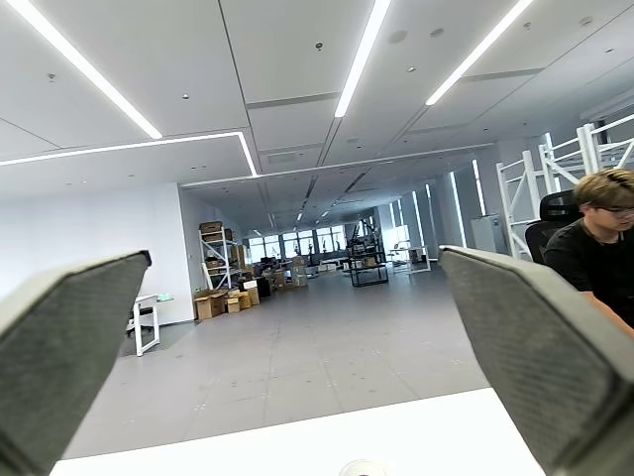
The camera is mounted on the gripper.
So how far away from us is the surface at (329, 454) in this picture? Use m. Reply in plain English. Answer: It's about 0.380 meters away.
How far away from the viewer does the surface at (131, 287) sit? Use m. Reply in plain English. Answer: I'd estimate 0.085 meters.
Depth estimate for the surface at (573, 230), please. Use m. Reply in plain English. Answer: 1.120 meters.
Any idea how far the surface at (625, 456) is from the surface at (251, 449)? Use m. Reply in plain English. Answer: The distance is about 0.459 meters.
